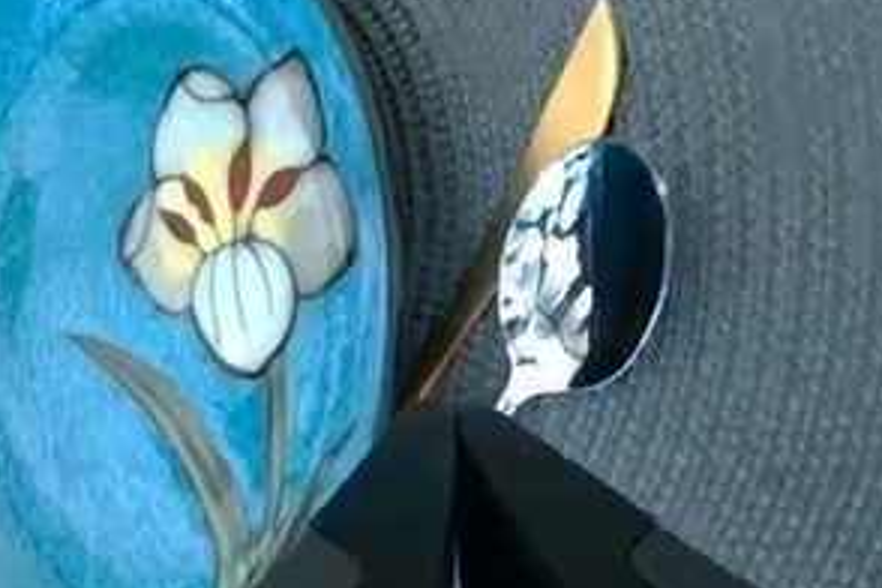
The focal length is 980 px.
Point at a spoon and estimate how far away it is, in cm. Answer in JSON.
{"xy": [577, 286], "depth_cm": 17.2}
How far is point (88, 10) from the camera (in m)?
0.266
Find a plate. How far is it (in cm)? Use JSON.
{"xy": [61, 217], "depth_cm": 28.3}
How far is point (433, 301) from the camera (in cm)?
21.4
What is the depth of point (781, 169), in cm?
17.0
